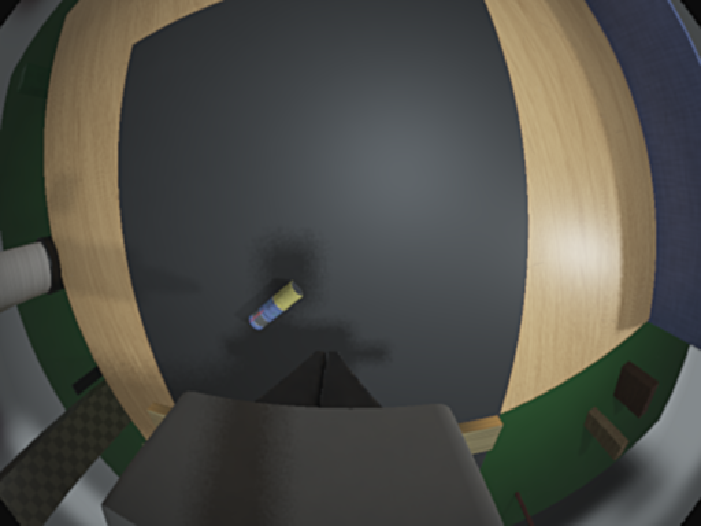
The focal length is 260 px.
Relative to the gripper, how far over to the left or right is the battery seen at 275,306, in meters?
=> About 0.045 meters to the left.
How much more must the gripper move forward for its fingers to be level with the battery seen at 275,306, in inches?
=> 2.8 inches ahead.
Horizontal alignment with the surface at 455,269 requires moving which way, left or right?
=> Right, no doubt.
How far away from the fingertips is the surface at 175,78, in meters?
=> About 0.280 meters.
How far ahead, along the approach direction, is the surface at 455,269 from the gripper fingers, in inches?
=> About 3.2 inches along the axis.
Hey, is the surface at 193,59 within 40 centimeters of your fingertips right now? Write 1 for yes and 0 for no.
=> 1
